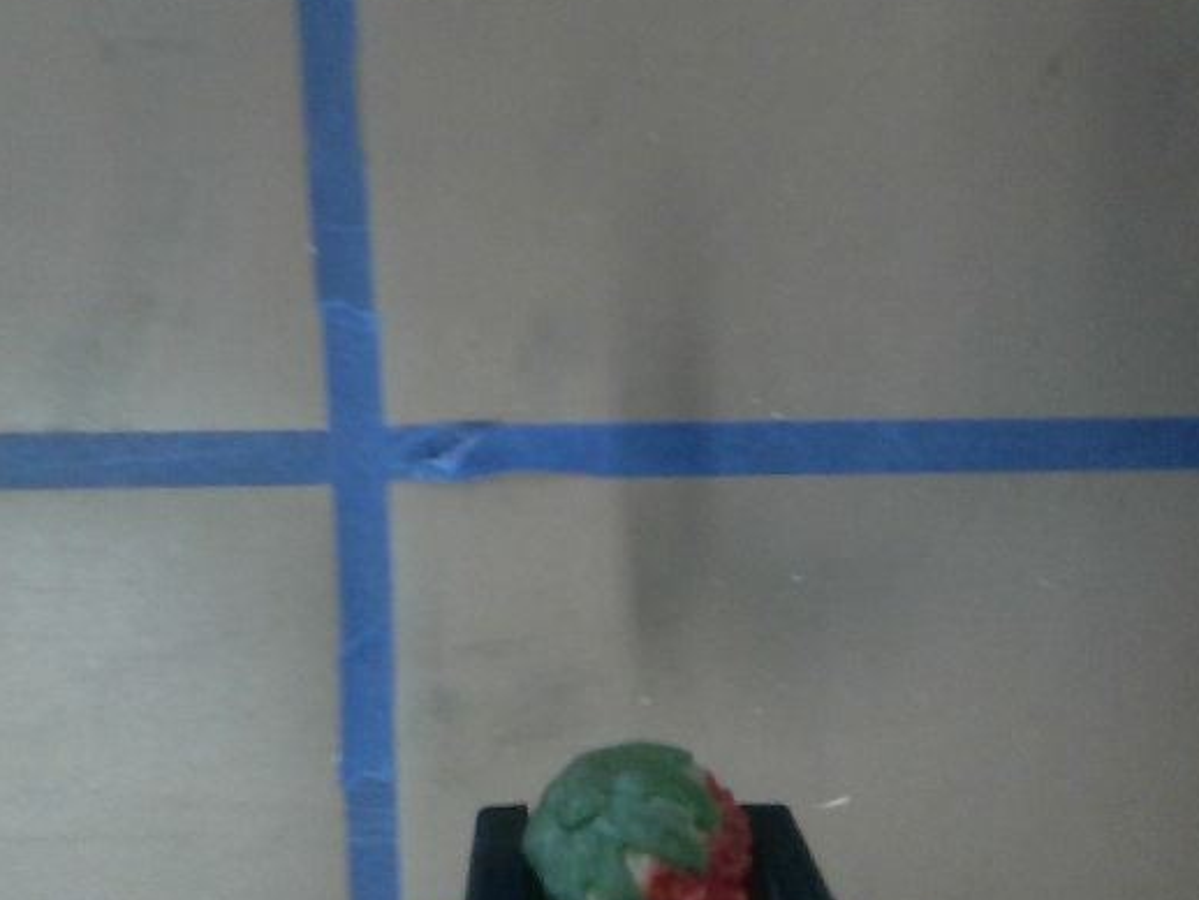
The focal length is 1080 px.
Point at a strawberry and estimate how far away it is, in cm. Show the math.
Position in the image: (637, 841)
Opposite edges: (543, 892), (751, 860)
Apparent size = √((751 − 543)² + (892 − 860)²) = 210 px
Physical size ≈ 2.6 cm
Depth = focal length × physical size ÷ apparent size = 1080 × 2.6 ÷ 210 = 13.4 cm
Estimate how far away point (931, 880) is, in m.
0.215
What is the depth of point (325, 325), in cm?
18.8
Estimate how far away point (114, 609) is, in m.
0.195
